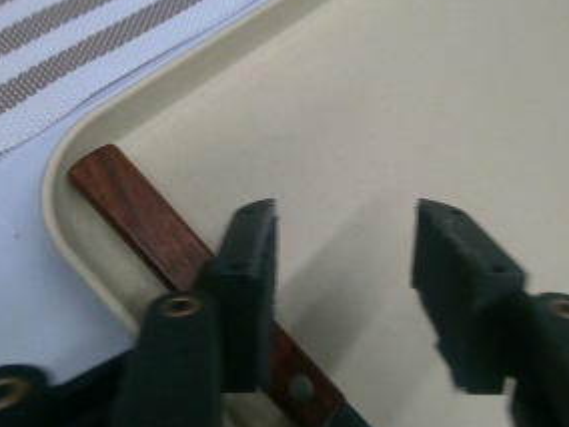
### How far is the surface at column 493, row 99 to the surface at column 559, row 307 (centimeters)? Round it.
Approximately 13 centimeters.

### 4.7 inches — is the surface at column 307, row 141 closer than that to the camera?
no

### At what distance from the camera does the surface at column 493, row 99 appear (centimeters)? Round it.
Its depth is about 17 centimeters.

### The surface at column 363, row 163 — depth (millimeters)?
Approximately 149 millimeters.

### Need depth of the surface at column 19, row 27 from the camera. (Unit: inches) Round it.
Estimated at 7 inches.

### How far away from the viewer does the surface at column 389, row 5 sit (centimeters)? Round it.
The depth is 18 centimeters.

